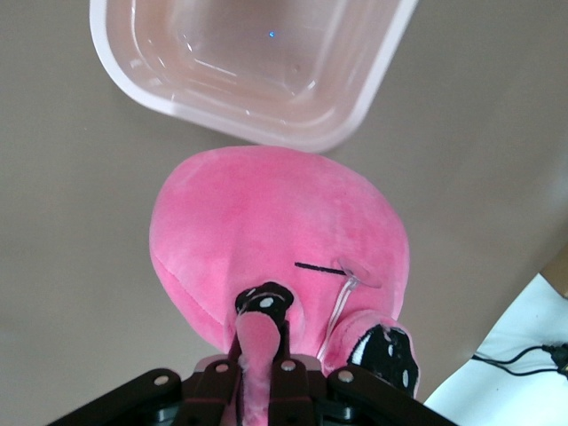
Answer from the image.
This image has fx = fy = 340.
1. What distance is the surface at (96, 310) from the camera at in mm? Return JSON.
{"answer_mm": 587}
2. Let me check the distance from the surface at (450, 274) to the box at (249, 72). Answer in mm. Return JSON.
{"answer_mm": 441}
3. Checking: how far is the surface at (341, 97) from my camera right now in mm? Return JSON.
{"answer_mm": 337}
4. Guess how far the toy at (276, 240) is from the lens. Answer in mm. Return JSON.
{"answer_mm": 182}
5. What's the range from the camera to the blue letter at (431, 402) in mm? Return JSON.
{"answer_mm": null}
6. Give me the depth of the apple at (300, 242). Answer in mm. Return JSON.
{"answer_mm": null}
